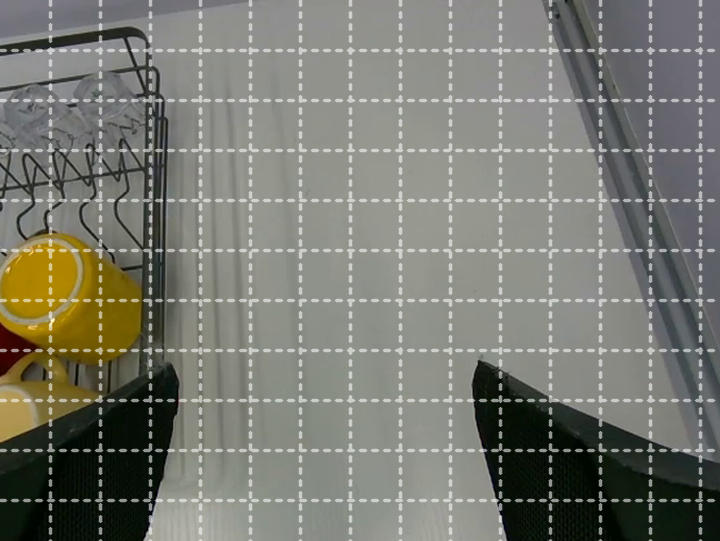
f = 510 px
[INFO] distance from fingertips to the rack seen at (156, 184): 0.41 m.
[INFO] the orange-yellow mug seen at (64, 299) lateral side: Left.
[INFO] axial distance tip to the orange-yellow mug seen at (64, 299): 0.16 m.
